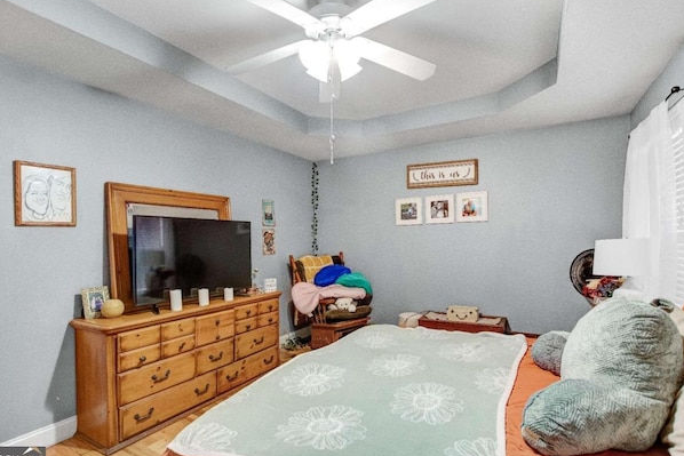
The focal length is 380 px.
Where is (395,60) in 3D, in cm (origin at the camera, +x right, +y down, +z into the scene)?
(30, -95, 216)

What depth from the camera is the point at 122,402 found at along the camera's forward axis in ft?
7.93

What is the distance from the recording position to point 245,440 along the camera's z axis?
1.29 metres

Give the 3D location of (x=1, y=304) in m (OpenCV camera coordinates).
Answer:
(-2.04, 0.46, 2.28)

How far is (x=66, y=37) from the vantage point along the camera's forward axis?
82.3 inches

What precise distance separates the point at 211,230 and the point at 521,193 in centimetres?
315

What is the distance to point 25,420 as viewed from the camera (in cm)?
238

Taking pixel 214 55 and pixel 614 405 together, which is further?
pixel 214 55

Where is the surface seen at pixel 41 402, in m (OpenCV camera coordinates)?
(-1.93, 1.12, 2.45)

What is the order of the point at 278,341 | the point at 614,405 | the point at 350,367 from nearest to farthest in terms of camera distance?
the point at 614,405 → the point at 350,367 → the point at 278,341

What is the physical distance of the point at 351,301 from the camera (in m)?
4.37

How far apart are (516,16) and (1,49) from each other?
3.04 metres

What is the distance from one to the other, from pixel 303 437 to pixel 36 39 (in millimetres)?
2502

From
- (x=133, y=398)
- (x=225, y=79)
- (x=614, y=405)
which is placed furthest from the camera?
(x=225, y=79)

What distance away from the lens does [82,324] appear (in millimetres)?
2496

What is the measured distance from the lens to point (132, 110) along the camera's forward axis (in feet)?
9.96

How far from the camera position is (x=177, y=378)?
279 centimetres

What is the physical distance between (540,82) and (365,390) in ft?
8.85

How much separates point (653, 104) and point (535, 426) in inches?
110

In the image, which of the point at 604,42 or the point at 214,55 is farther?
the point at 214,55

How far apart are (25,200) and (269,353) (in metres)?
2.28

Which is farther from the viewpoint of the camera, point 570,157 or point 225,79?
point 570,157

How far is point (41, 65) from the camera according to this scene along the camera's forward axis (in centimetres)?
243
